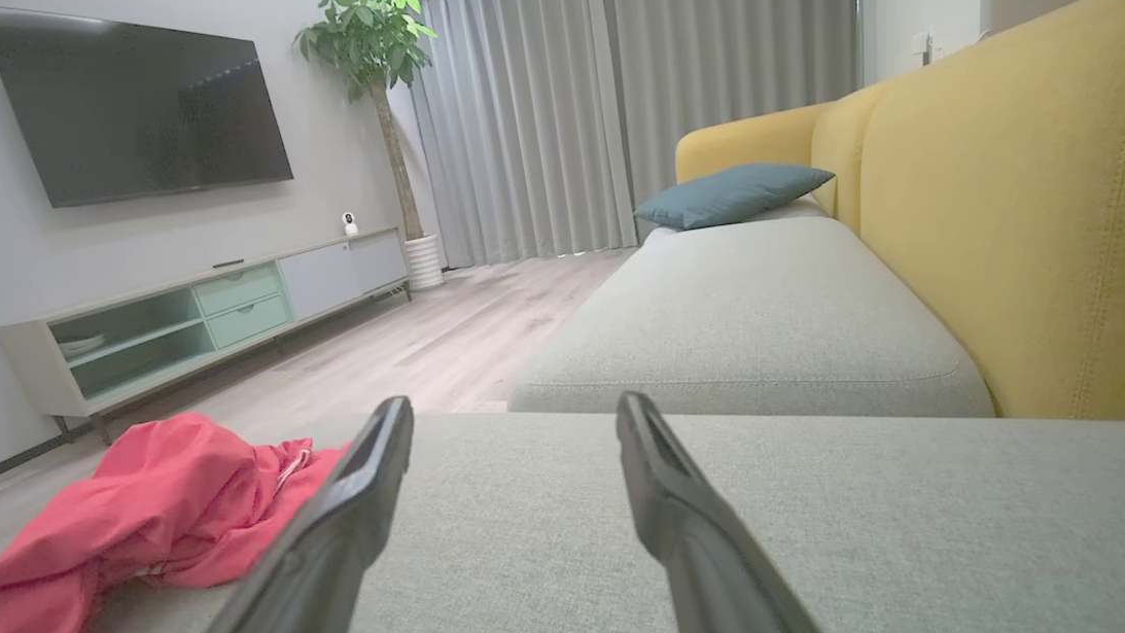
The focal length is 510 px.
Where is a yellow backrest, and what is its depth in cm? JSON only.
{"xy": [1013, 186], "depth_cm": 48.2}
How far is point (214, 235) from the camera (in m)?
2.553
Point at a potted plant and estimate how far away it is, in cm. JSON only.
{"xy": [363, 42], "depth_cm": 308.3}
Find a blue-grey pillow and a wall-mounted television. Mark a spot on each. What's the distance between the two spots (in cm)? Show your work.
Blue-grey pillow: pixel (734, 194), depth ≈ 154.4 cm
Wall-mounted television: pixel (139, 99), depth ≈ 213.9 cm
Difference in the image plane ≈ 237.9 cm
Depth difference = 213.9 - 154.4 = 59.5 cm
Distance = sqrt(difference in the image plane^2 + depth difference^2) = sqrt(237.9^2 + 59.5^2) = 245.2 cm
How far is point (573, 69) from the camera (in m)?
3.453
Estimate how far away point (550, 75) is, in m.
3.530
